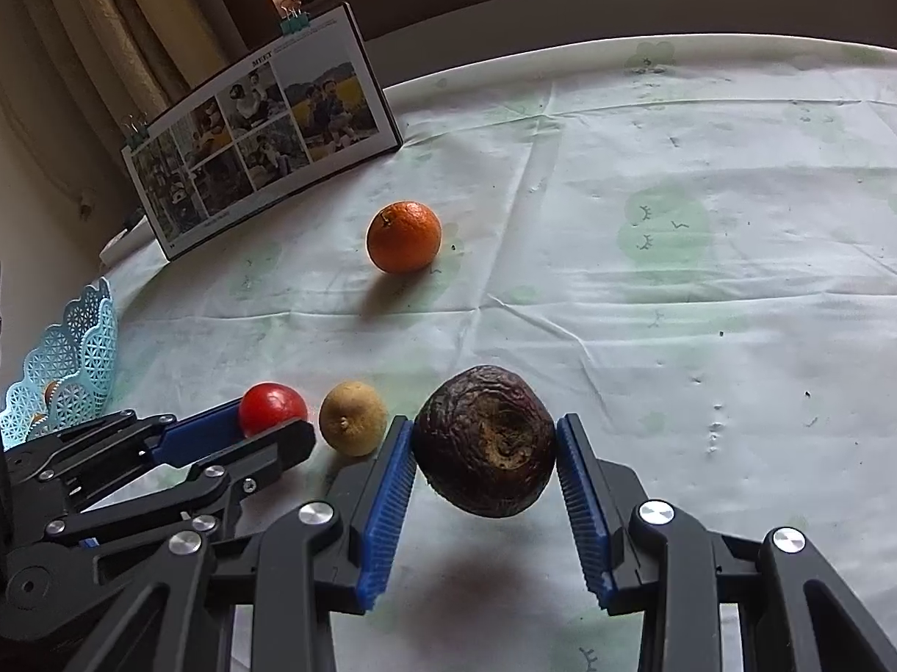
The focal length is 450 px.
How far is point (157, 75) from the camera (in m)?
0.607
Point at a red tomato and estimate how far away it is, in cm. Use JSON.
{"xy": [267, 402], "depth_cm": 15.9}
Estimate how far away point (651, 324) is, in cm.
16.2
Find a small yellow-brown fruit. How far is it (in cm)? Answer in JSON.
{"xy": [352, 416], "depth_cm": 15.5}
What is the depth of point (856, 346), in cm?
12.2
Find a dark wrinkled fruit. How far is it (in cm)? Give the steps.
Position in the image: (483, 435)
Opposite edges: (440, 385), (532, 502)
Apparent size = √((532 - 440)² + (502 - 385)²) = 149 px
Actual size ≈ 3.9 cm
Distance = focal length × actual size / apparent size = 450 × 3.9 / 149 = 11.8 cm
